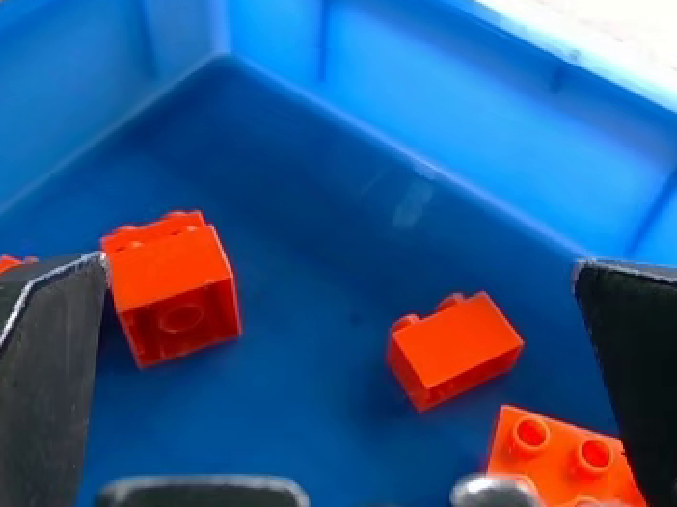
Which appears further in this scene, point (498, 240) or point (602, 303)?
point (498, 240)

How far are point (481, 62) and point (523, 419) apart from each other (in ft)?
0.344

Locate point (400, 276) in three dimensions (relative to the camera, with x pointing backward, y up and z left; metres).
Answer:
(-0.231, -0.007, -0.018)

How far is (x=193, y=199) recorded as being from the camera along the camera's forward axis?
244mm

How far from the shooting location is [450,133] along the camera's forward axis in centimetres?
24.3

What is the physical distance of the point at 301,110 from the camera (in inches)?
10.63

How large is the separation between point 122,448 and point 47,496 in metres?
0.127

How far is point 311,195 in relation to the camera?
24.9 cm

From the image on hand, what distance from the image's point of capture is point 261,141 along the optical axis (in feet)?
0.859

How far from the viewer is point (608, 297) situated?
9.6 centimetres

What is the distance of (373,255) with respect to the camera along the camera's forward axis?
9.27 inches

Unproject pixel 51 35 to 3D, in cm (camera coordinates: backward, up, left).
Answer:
(-21.6, 6.3, 8.3)

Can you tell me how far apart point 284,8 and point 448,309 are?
0.118 meters

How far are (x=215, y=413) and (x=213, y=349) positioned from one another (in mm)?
20

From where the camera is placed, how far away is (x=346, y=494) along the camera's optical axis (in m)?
0.190

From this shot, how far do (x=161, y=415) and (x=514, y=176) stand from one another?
12.7 centimetres

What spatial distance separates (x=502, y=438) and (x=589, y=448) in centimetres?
1.8

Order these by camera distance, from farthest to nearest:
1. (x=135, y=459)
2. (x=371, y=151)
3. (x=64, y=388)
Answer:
1. (x=371, y=151)
2. (x=135, y=459)
3. (x=64, y=388)

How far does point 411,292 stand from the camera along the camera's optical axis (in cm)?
22.8

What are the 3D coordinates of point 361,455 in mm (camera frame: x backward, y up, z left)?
(-196, -52, -6)

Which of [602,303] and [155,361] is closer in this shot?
[602,303]

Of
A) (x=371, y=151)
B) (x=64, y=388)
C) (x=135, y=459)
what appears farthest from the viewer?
(x=371, y=151)
